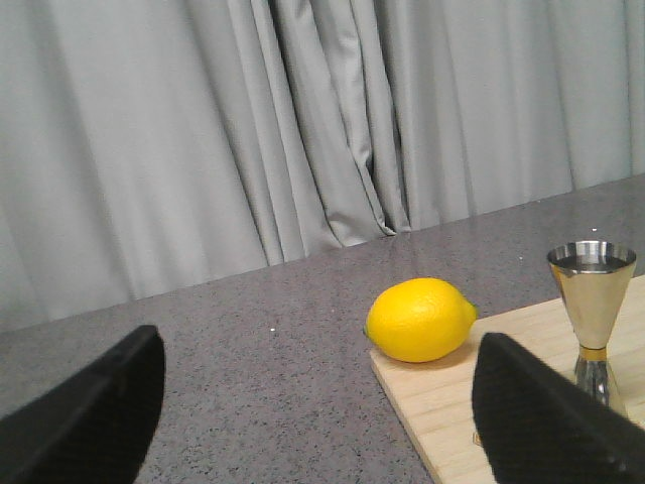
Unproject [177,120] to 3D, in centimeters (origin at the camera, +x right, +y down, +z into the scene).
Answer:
(-19.2, -13.3, 65.9)

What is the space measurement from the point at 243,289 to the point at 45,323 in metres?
0.276

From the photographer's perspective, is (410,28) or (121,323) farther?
(410,28)

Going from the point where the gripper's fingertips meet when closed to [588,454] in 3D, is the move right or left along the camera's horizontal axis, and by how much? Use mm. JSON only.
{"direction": "right", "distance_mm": 38}

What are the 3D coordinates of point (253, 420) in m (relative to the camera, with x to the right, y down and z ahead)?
(-0.057, 0.164, 0.412)

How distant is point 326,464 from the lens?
35.1cm

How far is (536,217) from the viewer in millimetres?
745

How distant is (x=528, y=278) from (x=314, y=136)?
1.113 ft

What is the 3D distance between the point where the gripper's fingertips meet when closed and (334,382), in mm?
343

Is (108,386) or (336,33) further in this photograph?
(336,33)

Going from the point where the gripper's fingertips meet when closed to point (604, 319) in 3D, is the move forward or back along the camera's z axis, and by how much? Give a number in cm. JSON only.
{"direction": "forward", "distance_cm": 17.0}

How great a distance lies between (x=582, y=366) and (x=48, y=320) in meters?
0.663

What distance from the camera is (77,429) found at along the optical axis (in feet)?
0.234

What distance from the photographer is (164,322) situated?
628 millimetres

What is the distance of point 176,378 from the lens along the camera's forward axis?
49.6 cm

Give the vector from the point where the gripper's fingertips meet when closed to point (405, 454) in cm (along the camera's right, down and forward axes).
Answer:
(5.8, 12.8, 23.1)

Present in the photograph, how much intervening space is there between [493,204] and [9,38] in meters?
0.721

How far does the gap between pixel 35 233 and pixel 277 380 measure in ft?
1.336

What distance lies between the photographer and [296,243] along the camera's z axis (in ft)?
2.449

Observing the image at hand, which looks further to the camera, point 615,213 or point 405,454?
point 615,213

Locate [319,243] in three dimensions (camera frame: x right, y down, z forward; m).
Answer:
(-0.005, 0.033, 0.755)

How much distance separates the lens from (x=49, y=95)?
0.631m

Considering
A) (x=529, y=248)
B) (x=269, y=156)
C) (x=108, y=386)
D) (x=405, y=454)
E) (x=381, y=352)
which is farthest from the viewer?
(x=269, y=156)

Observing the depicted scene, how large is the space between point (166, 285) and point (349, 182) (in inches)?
12.09

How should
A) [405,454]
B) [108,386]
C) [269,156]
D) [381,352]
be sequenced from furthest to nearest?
[269,156]
[381,352]
[405,454]
[108,386]

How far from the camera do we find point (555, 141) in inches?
31.80

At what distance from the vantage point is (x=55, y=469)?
0.209ft
